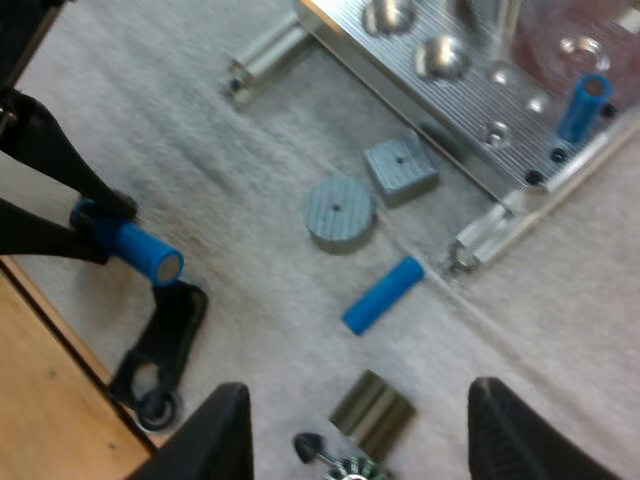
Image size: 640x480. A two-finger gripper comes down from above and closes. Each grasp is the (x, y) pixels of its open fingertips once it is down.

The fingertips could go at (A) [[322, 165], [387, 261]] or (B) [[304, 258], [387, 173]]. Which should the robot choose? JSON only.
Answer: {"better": "A", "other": "blocked"}

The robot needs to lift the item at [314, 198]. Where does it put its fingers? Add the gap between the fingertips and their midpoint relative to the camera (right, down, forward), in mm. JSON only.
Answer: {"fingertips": [[337, 171], [337, 272]], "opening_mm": 79, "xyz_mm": [6, -21, 439]}

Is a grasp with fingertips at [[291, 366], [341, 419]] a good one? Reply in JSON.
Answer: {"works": false, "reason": "misses"}

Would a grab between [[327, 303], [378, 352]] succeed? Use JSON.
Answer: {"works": true}

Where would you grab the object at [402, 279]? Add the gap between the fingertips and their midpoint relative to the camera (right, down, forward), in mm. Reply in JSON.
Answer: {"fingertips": [[363, 277], [404, 317]], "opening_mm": 40, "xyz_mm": [39, 33, 420]}

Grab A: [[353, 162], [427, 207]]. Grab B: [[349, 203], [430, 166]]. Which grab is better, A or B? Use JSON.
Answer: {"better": "A", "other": "blocked"}

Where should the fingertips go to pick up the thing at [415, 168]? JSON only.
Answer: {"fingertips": [[360, 134], [431, 223]]}

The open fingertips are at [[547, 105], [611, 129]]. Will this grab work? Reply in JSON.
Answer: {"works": true}

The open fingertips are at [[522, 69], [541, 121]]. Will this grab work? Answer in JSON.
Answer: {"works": false, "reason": "slips"}

